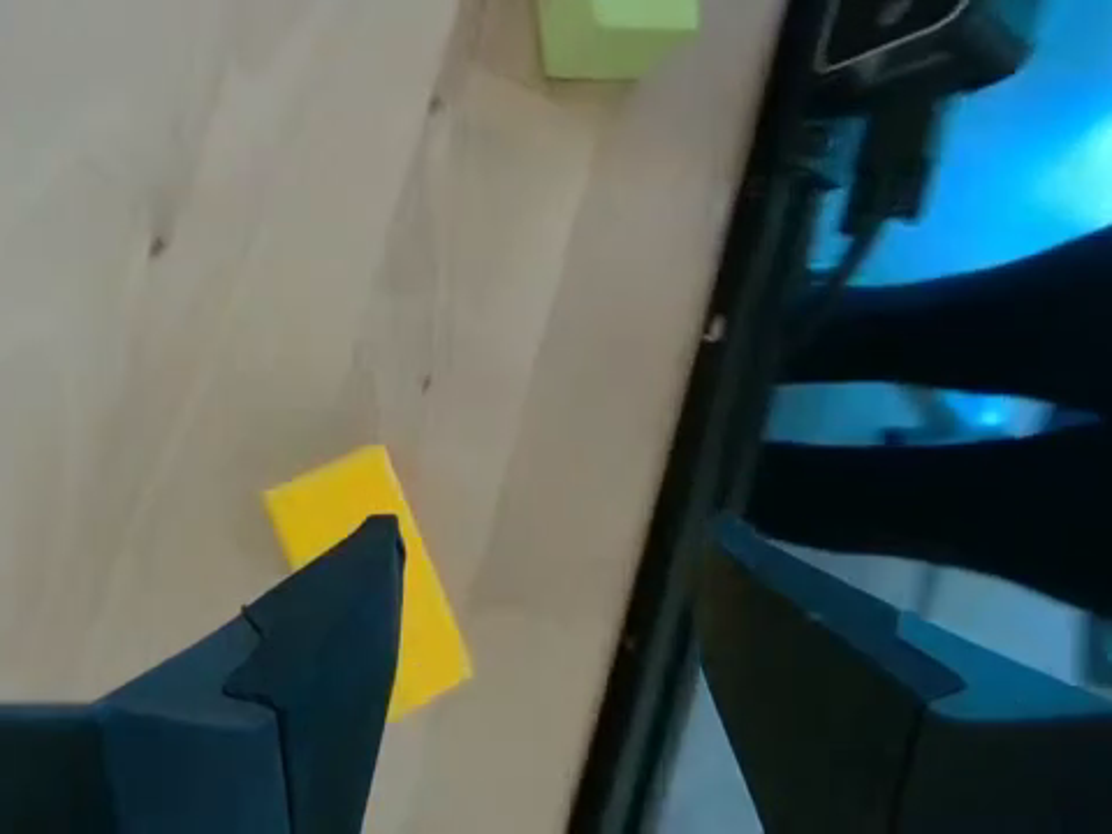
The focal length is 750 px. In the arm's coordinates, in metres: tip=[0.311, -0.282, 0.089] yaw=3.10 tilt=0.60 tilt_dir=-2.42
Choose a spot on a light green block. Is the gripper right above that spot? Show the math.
Light green block: at (605, 35)
Going straight down, the gripper lands at: (358, 519)
Offset right in the picture ≈ 0.052 m
Offset up in the picture ≈ 0.117 m
Picture right, in the arm's axes = (cos(yaw), sin(yaw)) = (cos(3.10), sin(3.10)) = (-0.999, 0.042)
Picture up, in the arm's axes = (-sin(yaw), cos(yaw)) = (-0.042, -0.999)
Move = offset right · picture right + offset up · picture up = 0.052 · (-0.999, 0.042) + 0.117 · (-0.042, -0.999) = (-0.057, -0.115) m
Target = tip + move = (0.311, -0.282) + (-0.057, -0.115) = (0.254, -0.397) m
Distance to move = √((-0.057)² + (-0.115)²) = 0.128 m
Lined up (within 0.02 m)? 0.128 ≥ 0.02, so no
